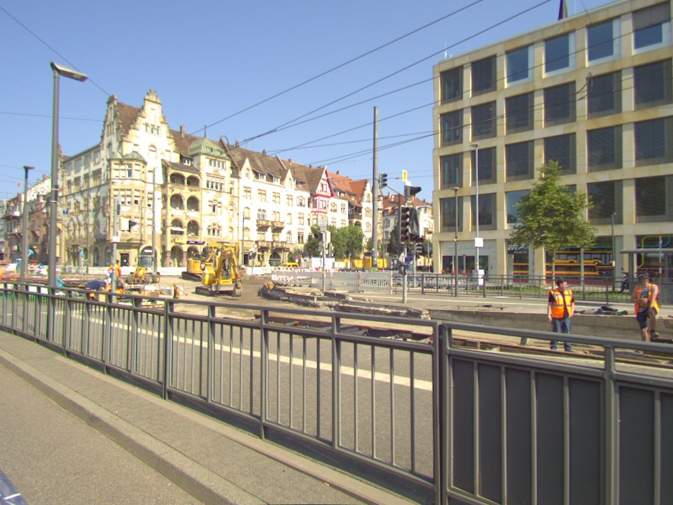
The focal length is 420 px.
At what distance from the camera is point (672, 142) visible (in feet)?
92.9

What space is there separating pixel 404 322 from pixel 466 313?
223cm

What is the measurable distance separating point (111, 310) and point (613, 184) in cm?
3198

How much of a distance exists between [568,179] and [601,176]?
78.6 inches

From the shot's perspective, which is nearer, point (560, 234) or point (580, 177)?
point (560, 234)

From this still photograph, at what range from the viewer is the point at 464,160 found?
120ft

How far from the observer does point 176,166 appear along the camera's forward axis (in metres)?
60.1

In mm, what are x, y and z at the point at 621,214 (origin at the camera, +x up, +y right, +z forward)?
(2504, 19362, 29890)

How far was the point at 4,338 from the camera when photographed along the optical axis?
689 centimetres

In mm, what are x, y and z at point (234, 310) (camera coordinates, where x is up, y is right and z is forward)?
(-2470, -4457, 18073)

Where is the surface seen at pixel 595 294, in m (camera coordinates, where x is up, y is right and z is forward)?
(-2.18, 13.88, 23.48)

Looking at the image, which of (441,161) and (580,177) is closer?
(580,177)

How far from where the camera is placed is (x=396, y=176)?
690 inches

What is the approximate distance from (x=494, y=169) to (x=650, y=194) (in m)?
10.4

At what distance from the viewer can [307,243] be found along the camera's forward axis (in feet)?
261

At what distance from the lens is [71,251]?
65.9m

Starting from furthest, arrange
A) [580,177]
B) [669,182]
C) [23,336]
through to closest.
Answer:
[580,177] > [669,182] > [23,336]

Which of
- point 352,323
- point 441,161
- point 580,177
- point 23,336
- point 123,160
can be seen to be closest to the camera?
point 23,336

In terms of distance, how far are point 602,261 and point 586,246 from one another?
5.51 meters

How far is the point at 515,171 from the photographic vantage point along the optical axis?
34234mm

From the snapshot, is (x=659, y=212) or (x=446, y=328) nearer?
(x=446, y=328)

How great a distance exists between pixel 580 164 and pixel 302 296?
2335cm

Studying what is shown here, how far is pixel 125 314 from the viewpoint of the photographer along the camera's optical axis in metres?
11.5
